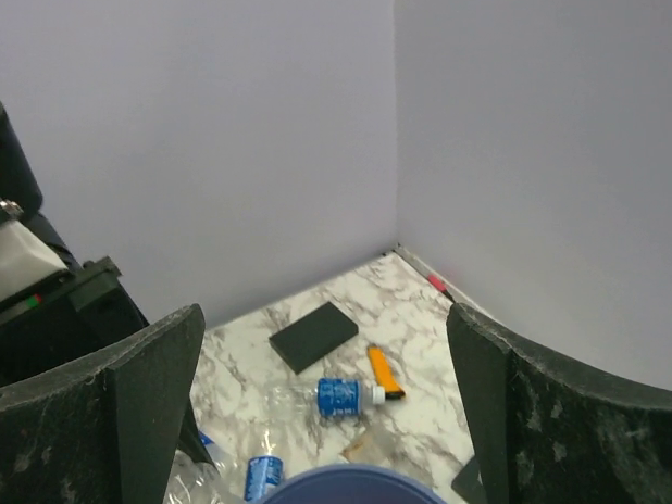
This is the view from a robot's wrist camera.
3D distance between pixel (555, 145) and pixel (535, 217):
5.2 in.
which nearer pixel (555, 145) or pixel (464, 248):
Pixel (555, 145).
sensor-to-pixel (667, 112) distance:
19.4 in.
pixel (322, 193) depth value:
37.4 in.
